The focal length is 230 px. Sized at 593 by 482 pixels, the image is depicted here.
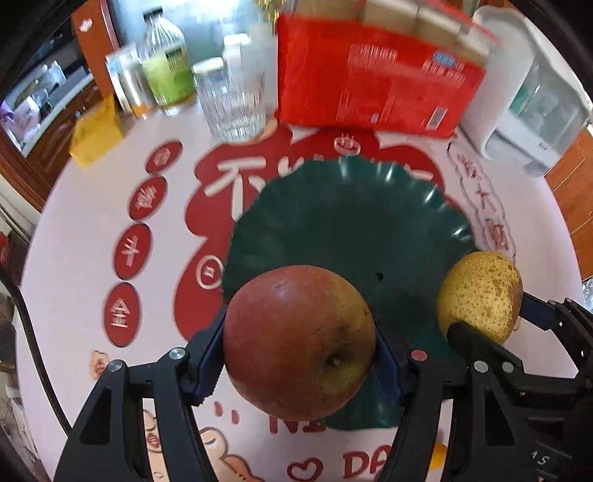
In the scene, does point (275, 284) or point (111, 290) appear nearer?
point (275, 284)

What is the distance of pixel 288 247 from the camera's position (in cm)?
18.6

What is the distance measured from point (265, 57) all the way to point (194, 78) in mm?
138

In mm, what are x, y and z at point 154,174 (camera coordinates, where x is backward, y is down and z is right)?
(-235, -97, -176)

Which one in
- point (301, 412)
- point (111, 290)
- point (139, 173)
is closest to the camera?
point (301, 412)

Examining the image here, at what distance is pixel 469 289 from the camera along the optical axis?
0.344ft

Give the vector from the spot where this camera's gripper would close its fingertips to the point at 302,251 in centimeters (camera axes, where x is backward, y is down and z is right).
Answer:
(-5.7, -3.5, 0.6)

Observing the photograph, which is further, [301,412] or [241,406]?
[241,406]

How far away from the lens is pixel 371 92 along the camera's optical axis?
0.672 feet

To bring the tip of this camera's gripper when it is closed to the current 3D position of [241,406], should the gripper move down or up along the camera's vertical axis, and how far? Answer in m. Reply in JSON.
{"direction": "down", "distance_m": 0.087}

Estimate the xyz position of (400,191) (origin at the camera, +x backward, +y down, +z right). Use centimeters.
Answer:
(-20.6, -6.1, 10.6)

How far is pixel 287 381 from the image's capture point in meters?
0.068

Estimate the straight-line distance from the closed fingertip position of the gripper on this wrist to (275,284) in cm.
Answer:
5.3

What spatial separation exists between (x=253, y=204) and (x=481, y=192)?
1.037 feet

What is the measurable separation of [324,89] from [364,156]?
3.71 inches

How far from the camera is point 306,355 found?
7.0 cm

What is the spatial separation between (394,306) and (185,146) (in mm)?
304

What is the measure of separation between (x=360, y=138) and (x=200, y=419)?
35.3 centimetres

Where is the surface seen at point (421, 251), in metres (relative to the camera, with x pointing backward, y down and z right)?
(-0.192, 0.000, 0.119)

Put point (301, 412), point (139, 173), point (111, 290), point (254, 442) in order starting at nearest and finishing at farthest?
1. point (301, 412)
2. point (254, 442)
3. point (111, 290)
4. point (139, 173)

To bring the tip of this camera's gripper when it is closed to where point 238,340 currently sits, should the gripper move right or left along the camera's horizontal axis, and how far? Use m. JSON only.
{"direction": "left", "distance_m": 0.020}

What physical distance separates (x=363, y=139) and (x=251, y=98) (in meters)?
0.149

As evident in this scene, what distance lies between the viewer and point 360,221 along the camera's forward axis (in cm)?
20.1

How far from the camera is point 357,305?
0.084 m

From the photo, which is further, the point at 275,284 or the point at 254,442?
the point at 254,442

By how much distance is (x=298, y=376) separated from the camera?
68 mm

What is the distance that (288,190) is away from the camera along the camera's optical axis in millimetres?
195
